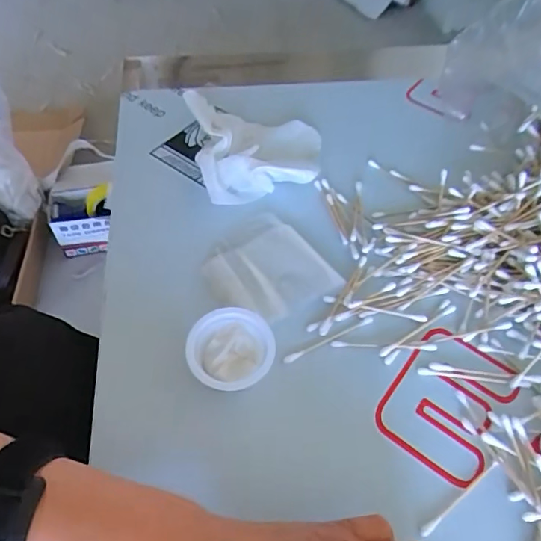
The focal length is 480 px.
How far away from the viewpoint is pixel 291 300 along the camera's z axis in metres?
0.352

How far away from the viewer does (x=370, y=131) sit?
53.2cm

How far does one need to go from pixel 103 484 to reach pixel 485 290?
28.0cm

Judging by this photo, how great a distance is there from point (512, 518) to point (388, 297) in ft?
0.496

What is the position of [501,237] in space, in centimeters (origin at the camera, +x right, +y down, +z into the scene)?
(17.4, -2.5, 36.5)

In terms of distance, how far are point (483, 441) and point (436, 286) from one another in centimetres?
11.2

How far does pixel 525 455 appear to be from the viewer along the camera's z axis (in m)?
0.286

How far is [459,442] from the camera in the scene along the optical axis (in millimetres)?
301

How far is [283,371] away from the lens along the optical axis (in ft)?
1.055

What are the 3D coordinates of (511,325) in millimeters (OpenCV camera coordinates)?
(169, 38, 339)

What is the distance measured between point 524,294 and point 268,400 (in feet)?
0.633

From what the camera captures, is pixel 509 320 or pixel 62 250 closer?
pixel 509 320

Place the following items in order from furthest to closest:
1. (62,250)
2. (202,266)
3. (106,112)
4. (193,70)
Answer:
(106,112) → (62,250) → (193,70) → (202,266)

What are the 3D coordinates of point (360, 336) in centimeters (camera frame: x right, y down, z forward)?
(6.3, 4.6, 33.8)

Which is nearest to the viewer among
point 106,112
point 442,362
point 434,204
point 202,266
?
point 442,362

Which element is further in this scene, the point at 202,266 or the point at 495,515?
the point at 202,266

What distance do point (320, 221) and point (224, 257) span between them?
104 mm

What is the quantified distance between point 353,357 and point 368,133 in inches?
11.95

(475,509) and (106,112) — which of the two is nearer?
(475,509)

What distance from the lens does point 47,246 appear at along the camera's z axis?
0.918m

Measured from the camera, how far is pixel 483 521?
274 millimetres

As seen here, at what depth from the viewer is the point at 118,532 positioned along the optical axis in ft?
0.672

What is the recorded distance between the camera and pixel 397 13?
1.491 m
